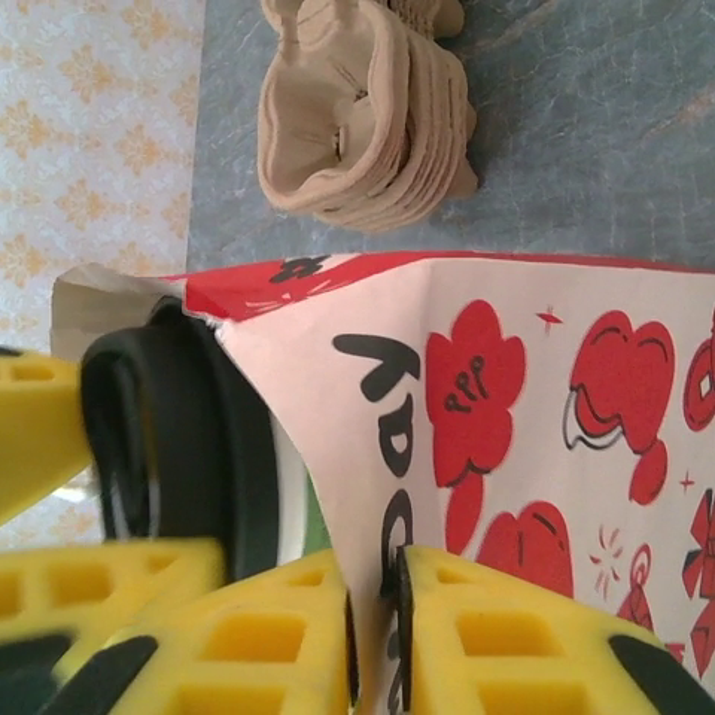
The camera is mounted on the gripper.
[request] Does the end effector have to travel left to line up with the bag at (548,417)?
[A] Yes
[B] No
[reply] B
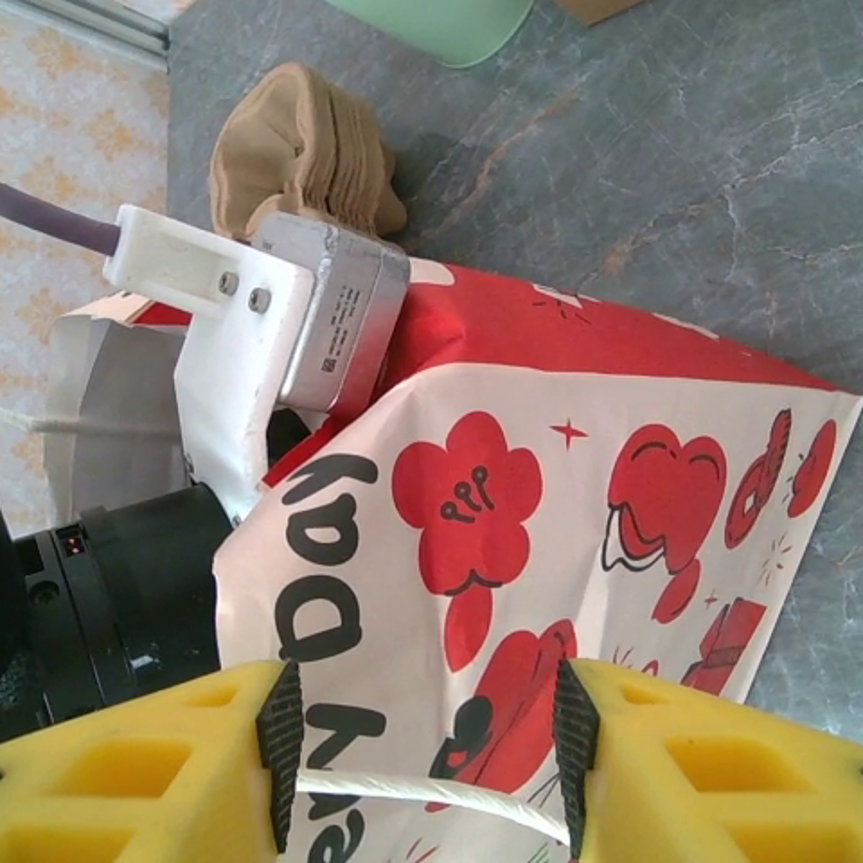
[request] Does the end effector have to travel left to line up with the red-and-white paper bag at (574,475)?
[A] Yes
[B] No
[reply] B
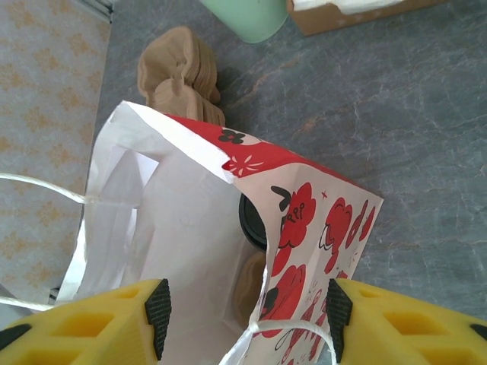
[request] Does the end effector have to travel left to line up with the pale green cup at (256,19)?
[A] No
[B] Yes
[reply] A
